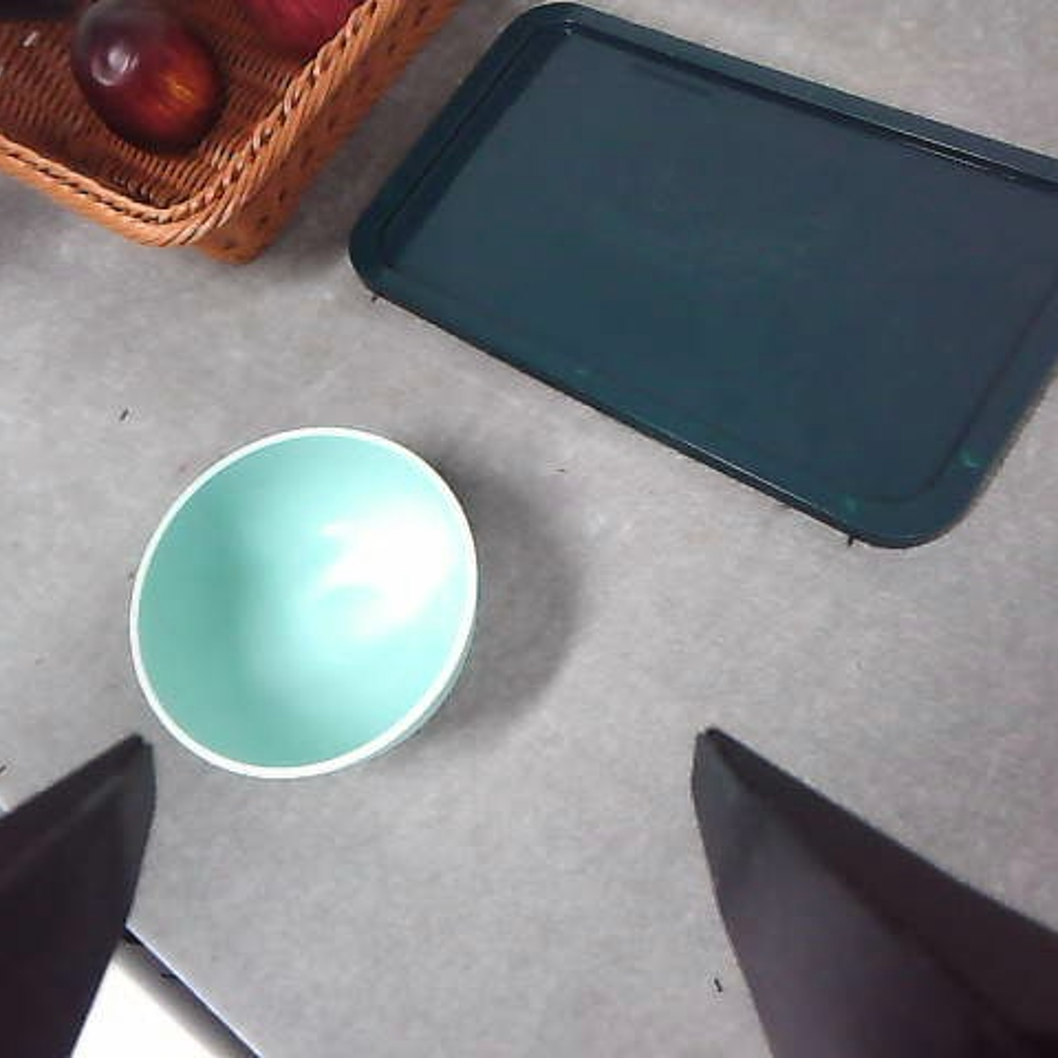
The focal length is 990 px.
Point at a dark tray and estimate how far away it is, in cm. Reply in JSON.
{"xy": [737, 265], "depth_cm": 38.8}
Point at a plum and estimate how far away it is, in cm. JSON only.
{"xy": [146, 73], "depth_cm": 44.1}
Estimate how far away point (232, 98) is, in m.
0.481
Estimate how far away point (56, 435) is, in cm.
44.6
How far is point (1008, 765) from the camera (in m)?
0.306
